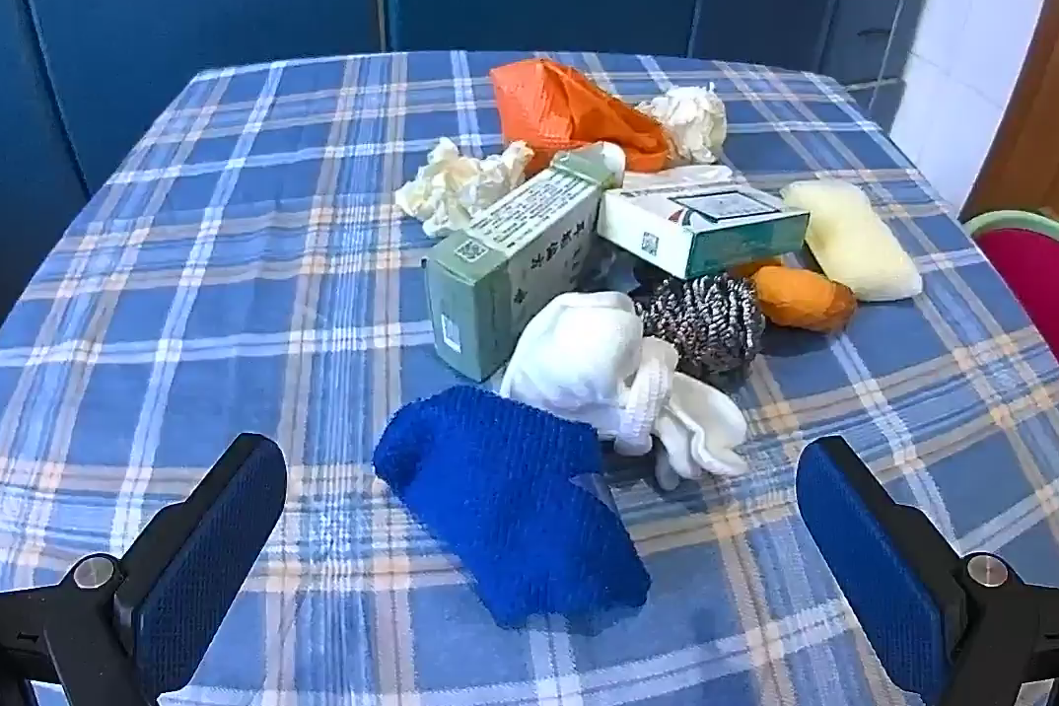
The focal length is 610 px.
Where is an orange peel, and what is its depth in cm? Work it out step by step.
Location: (808, 300)
Edges: (787, 328), (796, 267)
Apparent size = sqrt((796 - 787)^2 + (328 - 267)^2) = 62 px
Actual size: about 2.5 cm
Distance = focal length * actual size / apparent size = 610 * 2.5 / 62 = 24.6 cm
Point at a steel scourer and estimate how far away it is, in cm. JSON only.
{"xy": [704, 318], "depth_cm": 21.5}
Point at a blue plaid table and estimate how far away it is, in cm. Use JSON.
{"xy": [245, 337], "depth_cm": 24.4}
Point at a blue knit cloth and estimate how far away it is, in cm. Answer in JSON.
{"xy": [512, 517], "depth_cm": 16.0}
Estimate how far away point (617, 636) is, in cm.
16.2
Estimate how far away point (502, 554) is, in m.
0.157
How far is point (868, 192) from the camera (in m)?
0.351
